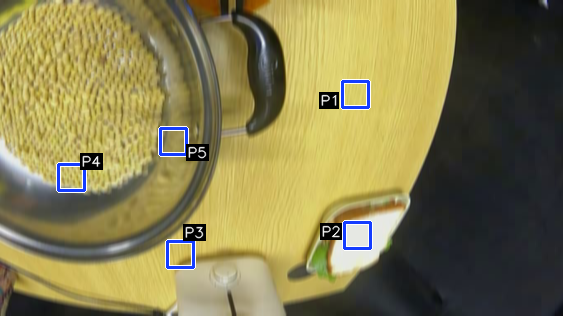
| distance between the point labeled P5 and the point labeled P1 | 18cm. |
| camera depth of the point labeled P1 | 25cm. |
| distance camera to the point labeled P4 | 19cm. |
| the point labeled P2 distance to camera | 33cm. |
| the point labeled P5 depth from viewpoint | 19cm. |
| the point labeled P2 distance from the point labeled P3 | 23cm. |
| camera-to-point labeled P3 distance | 31cm. |
